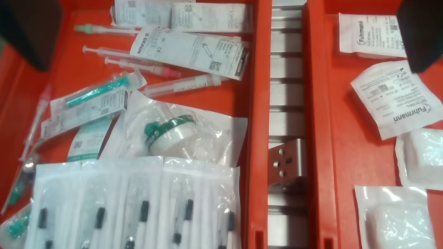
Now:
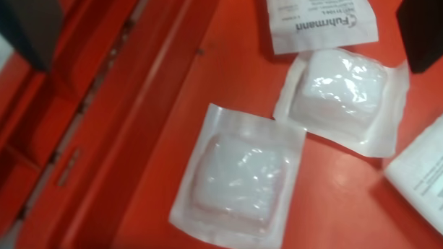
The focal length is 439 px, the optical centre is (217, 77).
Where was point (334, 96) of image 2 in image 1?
[439, 162]
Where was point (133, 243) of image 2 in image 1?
out of view
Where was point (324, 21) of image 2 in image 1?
[411, 112]
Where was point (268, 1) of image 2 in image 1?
[366, 105]
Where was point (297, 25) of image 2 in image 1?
[394, 118]
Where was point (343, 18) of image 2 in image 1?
[422, 107]
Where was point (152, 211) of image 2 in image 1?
out of view
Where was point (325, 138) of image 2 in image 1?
[438, 190]
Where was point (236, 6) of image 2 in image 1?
[336, 109]
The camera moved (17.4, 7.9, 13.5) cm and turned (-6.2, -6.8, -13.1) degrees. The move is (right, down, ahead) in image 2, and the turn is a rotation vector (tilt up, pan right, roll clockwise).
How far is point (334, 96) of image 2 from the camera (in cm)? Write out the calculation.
Match in image 1: (439, 162)
Lens distortion: small
With the camera's turn undone = (439, 162) rotated by (6.2, 6.8, 13.1) degrees = (481, 174)
Shift in x = 481 − 334 = 147 px
Pixels from centre = 481 − 217 = 264 px
Depth = (focal length × move right − pixels from centre × move ahead) ÷ shift = (439 × 17.4 − 264 × 13.5) ÷ 147 = (7638.6 − 3564) ÷ 147 = 4074.6 ÷ 147 = 27.7 cm
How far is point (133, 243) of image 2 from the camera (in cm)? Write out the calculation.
Match in image 1: out of view, so can't triangulate
Depth ≈ 27.4 cm
